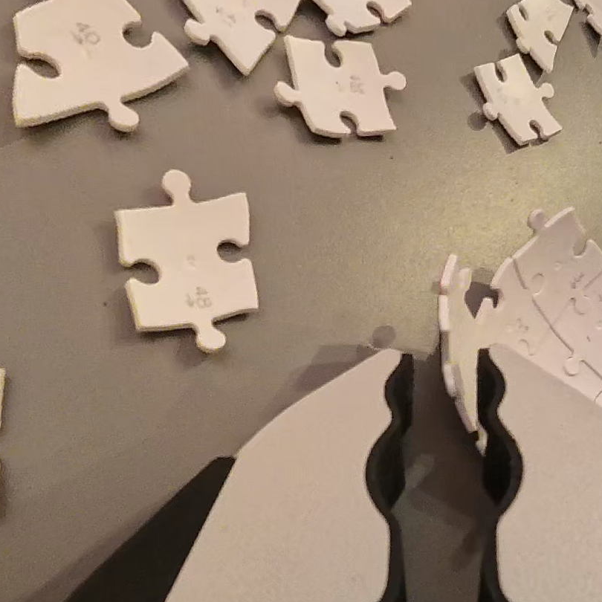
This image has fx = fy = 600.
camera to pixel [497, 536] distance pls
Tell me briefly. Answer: From the lens, pixel [497, 536] is about 7 cm away.
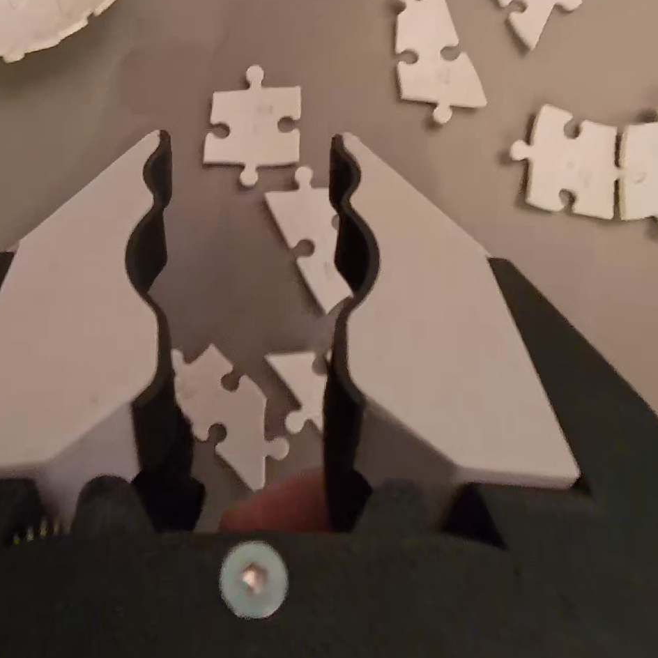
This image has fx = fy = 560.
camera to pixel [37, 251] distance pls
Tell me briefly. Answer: From the lens, pixel [37, 251] is about 9 cm away.
